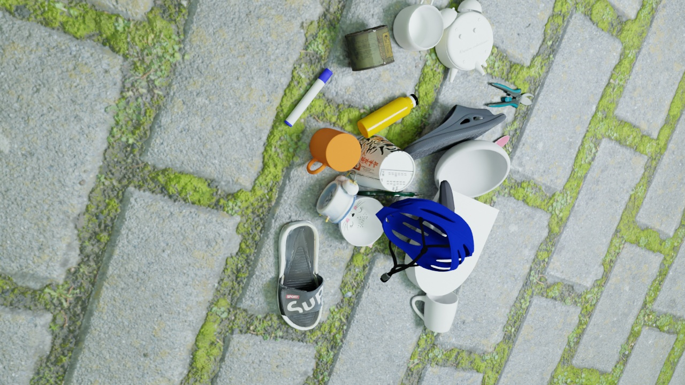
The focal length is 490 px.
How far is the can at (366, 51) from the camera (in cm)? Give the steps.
Endpoints: (347, 54), (390, 43)
Physical size ~ 9.2 cm
Apparent size = sqrt((390 - 347)**2 + (54 - 43)**2) = 44 px
Distance from the camera = focal length * physical size / apparent size = 490 * 9.2 / 44 = 102.5 cm
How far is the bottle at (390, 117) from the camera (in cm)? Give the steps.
Endpoints: (359, 131), (417, 97)
Physical size ~ 14.7 cm
Apparent size = sqrt((417 - 359)**2 + (131 - 97)**2) = 67 px
Distance from the camera = focal length * physical size / apparent size = 490 * 14.7 / 67 = 107.5 cm
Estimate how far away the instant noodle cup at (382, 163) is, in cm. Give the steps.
Endpoints: (350, 170), (415, 170)
Physical size ~ 14.1 cm
Apparent size = 415 - 350 = 65 px
Distance from the camera = focal length * physical size / apparent size = 490 * 14.1 / 65 = 106.3 cm
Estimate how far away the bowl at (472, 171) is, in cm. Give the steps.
Endpoints: (434, 169), (510, 169)
Physical size ~ 18.0 cm
Apparent size = 510 - 434 = 76 px
Distance from the camera = focal length * physical size / apparent size = 490 * 18.0 / 76 = 116.1 cm
